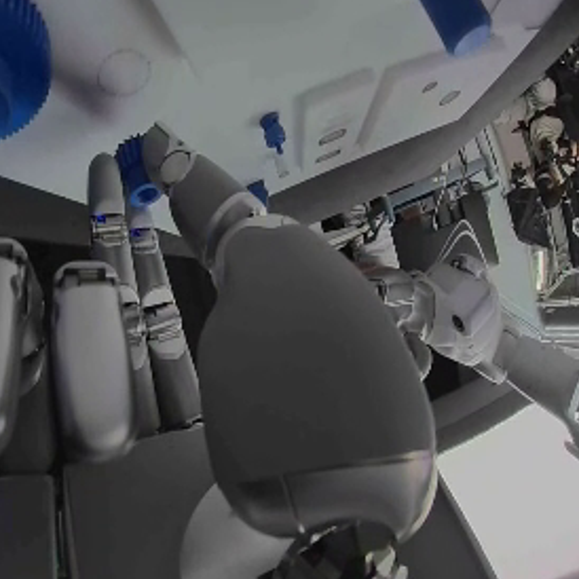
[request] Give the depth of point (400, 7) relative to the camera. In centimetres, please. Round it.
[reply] It's 11 centimetres away.
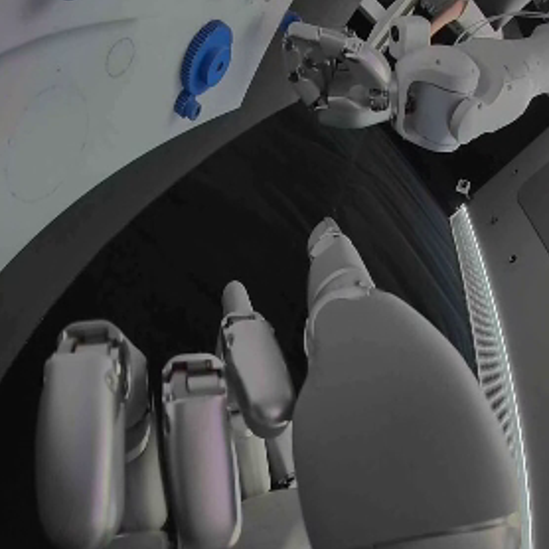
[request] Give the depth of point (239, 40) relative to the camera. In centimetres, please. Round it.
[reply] It's 26 centimetres away.
